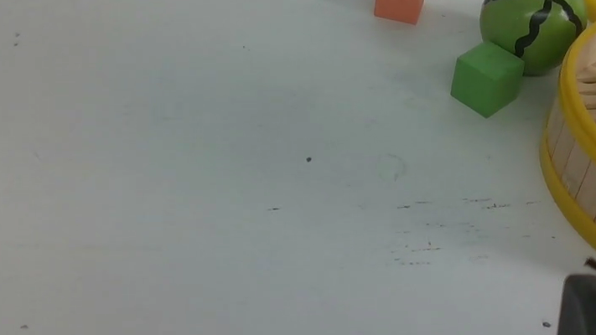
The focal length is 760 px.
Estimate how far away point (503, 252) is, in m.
0.438
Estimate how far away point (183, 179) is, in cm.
46.0
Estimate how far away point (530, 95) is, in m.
0.553
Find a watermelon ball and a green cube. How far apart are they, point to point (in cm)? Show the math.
Watermelon ball: pixel (533, 19), depth ≈ 52.2 cm
Green cube: pixel (488, 79), depth ≈ 51.0 cm
Offset in the image plane ≈ 5.3 cm
Depth offset = 52.2 - 51.0 = 1.2 cm
Distance = √(offset in the image plane² + depth offset²) = √(5.3² + 1.2²) = 5.4 cm
